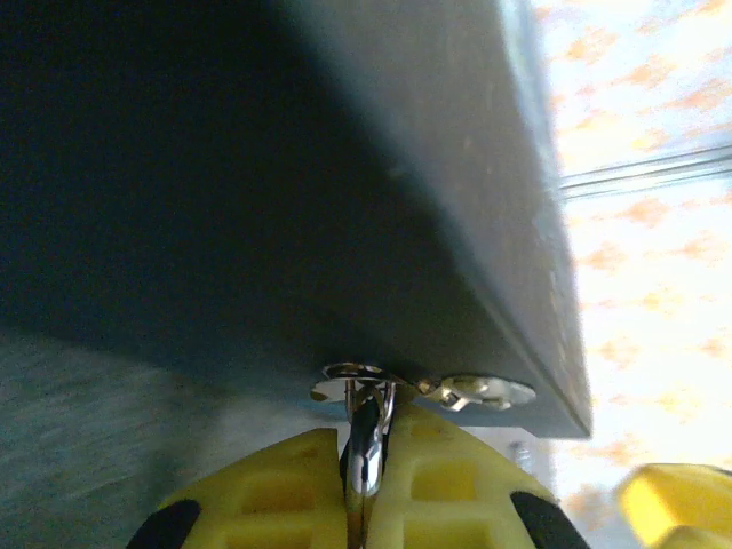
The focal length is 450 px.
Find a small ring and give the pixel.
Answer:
(355,373)

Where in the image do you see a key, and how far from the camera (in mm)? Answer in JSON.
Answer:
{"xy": [480, 391], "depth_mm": 77}

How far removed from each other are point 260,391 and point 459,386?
0.177 feet

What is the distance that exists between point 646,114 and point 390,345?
2.241ft

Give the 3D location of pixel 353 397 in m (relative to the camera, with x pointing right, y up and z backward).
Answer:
(-0.001, -0.022, -0.081)

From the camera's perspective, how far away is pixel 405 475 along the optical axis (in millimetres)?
69

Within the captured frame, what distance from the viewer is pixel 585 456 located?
62.7 cm

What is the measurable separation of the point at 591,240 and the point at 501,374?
0.733m

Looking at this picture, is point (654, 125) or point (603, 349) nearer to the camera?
point (654, 125)

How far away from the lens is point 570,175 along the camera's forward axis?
732mm

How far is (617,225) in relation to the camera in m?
0.704

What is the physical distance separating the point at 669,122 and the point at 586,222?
0.182 metres

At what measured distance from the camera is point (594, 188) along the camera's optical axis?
719mm

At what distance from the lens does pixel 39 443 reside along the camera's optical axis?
0.246 feet

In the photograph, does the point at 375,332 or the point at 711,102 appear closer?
the point at 375,332

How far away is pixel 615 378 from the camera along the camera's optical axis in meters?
0.641

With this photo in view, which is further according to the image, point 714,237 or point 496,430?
point 714,237

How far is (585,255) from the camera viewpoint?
2.348ft

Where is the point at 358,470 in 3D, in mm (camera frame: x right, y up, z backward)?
(0, -30, -69)
